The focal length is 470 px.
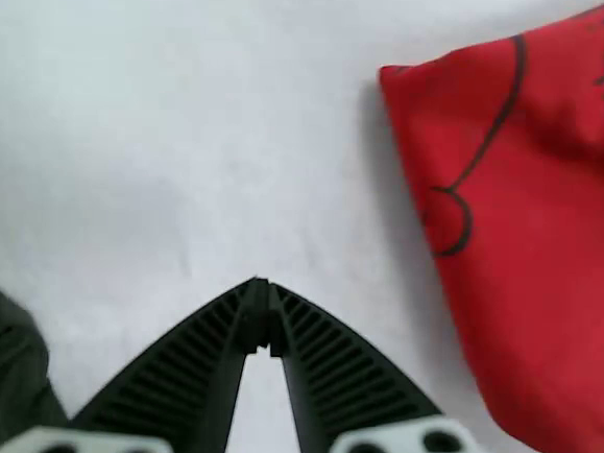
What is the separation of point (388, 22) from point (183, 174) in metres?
0.091

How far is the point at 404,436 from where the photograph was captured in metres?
0.076

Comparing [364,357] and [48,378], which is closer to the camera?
[364,357]

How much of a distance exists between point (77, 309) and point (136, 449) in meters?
0.129

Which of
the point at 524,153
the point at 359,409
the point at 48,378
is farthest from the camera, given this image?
the point at 48,378

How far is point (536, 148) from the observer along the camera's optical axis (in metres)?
0.159

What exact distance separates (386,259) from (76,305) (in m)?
0.122

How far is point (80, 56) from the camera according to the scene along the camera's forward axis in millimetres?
169

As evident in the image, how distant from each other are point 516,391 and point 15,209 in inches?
7.62

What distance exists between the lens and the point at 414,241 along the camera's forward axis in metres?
0.178

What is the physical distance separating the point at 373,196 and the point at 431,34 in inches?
2.33

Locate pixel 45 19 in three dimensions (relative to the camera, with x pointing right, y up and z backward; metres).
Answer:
(-0.092, 0.074, -0.167)

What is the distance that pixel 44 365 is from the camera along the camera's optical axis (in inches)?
7.09

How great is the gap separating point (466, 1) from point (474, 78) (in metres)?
0.032

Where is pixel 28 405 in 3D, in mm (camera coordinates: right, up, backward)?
(-105, -69, -180)

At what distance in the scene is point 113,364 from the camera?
188mm

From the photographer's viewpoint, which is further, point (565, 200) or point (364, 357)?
point (565, 200)

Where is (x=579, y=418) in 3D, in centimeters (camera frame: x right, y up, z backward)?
(9.2, -6.3, -15.9)

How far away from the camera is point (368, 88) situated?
0.169 meters

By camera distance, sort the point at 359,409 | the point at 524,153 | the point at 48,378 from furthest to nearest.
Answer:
the point at 48,378, the point at 524,153, the point at 359,409

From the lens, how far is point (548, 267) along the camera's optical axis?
0.163 m

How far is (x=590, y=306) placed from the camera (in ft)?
0.534
